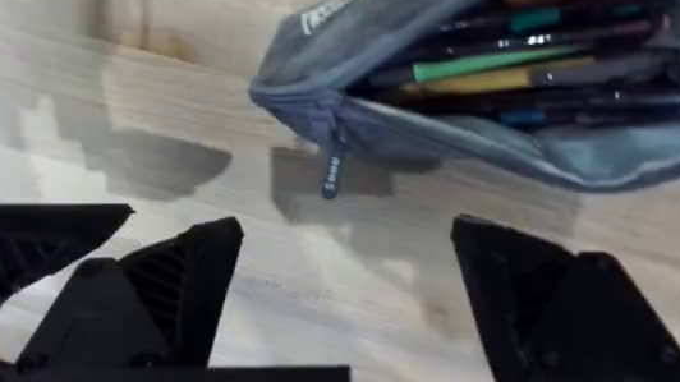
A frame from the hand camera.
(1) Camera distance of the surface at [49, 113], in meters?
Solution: Approximately 0.325 m.
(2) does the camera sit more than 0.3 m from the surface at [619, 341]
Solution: No
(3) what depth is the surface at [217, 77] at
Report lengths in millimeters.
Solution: Around 297 mm.
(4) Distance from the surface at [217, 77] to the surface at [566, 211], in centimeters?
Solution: I get 23.2 cm.
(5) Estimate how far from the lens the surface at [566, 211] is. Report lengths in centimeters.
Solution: The camera is 28.5 cm from the surface at [566, 211].
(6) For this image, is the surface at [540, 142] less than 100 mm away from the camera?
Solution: No
